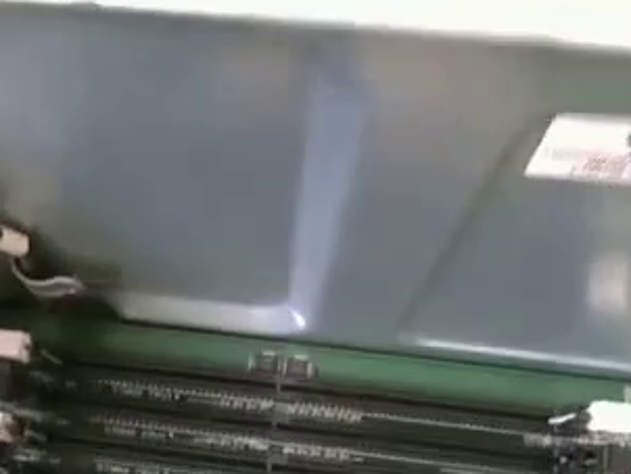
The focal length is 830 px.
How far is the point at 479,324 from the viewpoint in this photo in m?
0.20

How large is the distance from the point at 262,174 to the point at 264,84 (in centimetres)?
2.8

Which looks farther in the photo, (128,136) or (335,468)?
(335,468)

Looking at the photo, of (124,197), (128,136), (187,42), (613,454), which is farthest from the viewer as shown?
(613,454)

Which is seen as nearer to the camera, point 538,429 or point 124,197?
point 124,197

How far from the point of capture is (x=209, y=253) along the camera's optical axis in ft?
0.58

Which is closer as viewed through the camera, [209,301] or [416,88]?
[416,88]

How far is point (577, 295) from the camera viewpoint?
0.17 m

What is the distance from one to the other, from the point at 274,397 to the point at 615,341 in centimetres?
8.2

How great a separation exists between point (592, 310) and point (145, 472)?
0.11 meters

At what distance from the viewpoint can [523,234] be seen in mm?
147

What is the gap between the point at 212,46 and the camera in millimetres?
106

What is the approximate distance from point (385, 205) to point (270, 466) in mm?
91

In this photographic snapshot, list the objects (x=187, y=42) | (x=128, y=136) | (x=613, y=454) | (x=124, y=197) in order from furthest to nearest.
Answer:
(x=613, y=454)
(x=124, y=197)
(x=128, y=136)
(x=187, y=42)

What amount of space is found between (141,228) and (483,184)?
7.1 cm

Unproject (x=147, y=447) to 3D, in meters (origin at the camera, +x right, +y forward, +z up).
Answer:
(-0.042, 0.202, -0.053)

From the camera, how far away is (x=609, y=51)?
0.08 metres

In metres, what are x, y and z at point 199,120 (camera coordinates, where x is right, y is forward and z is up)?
(-0.017, 0.124, 0.017)

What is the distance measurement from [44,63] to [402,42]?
0.05 m

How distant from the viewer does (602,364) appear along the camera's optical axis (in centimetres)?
21.3

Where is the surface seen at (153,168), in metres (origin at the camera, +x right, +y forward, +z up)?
(-0.028, 0.141, 0.012)

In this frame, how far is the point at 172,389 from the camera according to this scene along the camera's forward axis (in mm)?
210

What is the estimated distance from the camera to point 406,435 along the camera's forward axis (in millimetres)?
208
